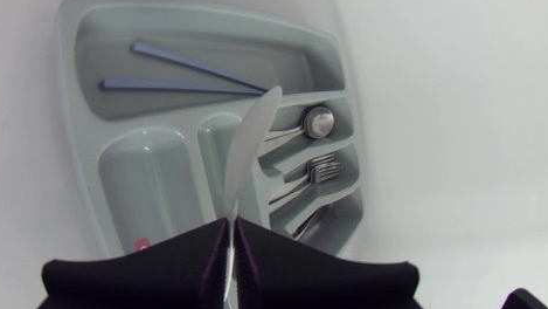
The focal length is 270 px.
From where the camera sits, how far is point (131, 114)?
161 millimetres

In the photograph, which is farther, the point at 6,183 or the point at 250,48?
the point at 250,48

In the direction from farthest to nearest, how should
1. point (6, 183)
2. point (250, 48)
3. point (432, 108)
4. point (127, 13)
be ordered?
point (432, 108), point (250, 48), point (127, 13), point (6, 183)

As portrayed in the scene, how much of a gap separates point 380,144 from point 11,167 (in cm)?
67.6

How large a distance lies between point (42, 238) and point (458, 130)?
2.310 feet

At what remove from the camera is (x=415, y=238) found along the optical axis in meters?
0.607

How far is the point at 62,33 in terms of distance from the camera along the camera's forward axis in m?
0.097

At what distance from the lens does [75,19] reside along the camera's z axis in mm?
102

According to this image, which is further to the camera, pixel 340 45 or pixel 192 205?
pixel 340 45

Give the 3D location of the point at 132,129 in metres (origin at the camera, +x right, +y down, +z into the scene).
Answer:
(-0.077, -0.014, 0.130)

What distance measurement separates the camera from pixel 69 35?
0.100m

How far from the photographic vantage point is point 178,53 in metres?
0.200

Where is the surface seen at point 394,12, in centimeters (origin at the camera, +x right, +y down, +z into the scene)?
(30.5, -33.8, 53.4)

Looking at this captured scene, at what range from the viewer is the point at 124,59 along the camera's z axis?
159 millimetres

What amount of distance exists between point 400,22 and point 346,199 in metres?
0.449

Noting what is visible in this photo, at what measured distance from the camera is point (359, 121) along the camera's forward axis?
62.5 cm

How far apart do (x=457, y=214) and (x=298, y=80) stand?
52.1cm
